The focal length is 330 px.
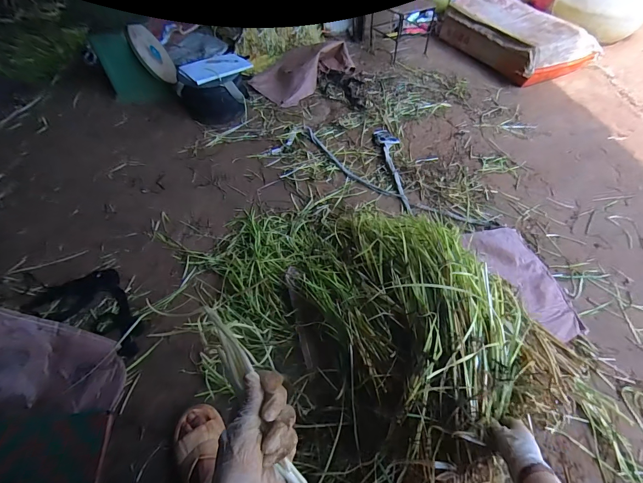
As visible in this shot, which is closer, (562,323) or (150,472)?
(150,472)

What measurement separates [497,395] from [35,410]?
954mm

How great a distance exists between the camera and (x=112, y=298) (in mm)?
911

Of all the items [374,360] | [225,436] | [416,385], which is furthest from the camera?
[374,360]

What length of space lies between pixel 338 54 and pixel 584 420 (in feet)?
5.621

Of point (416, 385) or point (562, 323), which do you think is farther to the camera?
point (562, 323)

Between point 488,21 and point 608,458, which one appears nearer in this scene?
point 608,458

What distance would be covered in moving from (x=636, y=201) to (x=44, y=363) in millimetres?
1754

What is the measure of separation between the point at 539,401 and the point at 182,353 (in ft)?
2.479

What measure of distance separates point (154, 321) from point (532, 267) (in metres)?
1.007

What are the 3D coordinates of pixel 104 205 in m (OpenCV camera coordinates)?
(-0.745, -0.123, 1.143)

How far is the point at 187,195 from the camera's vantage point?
1165 millimetres

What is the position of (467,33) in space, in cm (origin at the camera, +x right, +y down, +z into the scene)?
(75.6, -107.7, 172.6)

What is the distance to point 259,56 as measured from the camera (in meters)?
1.789

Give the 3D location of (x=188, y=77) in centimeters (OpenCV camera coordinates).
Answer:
(-53.4, -65.9, 133.5)

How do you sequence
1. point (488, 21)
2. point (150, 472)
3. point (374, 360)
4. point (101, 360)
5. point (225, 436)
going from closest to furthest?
1. point (225, 436)
2. point (374, 360)
3. point (150, 472)
4. point (101, 360)
5. point (488, 21)

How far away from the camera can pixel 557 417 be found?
0.690 metres

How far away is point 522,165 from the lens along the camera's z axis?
3.956ft

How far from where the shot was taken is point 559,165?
1199mm

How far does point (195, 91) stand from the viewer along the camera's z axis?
134.9 cm

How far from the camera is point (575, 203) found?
1.084 meters

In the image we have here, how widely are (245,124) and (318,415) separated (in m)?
1.175

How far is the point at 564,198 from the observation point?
1.101m
